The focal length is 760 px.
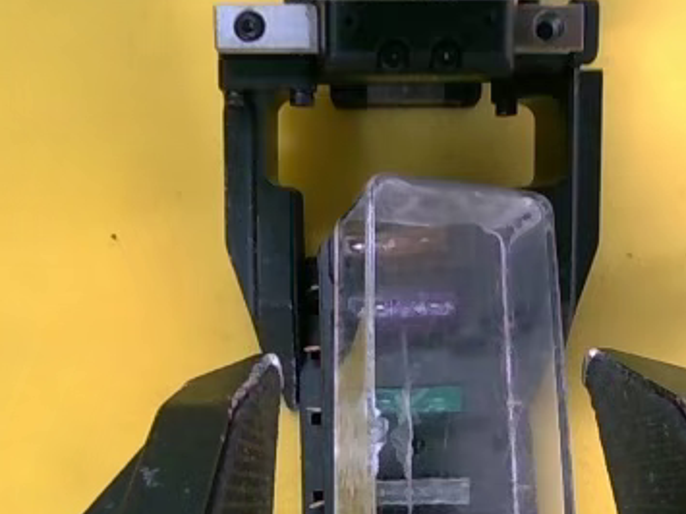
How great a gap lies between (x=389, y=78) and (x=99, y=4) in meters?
0.098

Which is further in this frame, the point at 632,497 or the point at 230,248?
the point at 230,248

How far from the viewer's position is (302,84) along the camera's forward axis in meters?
0.159

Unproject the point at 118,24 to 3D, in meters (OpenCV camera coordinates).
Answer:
(-0.058, -0.060, 0.205)

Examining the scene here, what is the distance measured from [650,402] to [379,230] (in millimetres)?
72

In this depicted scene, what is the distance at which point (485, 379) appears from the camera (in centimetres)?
14.3

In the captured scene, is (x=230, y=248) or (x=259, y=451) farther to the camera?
(x=230, y=248)

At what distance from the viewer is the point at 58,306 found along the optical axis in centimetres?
18.3

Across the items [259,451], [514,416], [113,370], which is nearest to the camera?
[259,451]

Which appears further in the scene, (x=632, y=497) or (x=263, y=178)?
(x=263, y=178)

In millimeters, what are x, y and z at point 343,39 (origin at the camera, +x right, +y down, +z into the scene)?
(0, -40, 145)

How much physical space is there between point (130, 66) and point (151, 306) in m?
0.064

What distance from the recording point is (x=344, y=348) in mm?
150

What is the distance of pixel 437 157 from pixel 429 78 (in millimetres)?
44

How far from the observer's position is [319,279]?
16.5cm

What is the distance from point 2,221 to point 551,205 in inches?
5.12

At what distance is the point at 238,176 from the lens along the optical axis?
0.164 m

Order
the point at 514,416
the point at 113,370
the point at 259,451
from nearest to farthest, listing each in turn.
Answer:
1. the point at 259,451
2. the point at 514,416
3. the point at 113,370

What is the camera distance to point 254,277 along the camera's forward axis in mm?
165

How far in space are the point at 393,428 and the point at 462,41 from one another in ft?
0.240

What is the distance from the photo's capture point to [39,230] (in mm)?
189

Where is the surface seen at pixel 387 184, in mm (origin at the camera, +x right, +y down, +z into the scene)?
(8, -13, 139)

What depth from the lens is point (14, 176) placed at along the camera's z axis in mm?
193
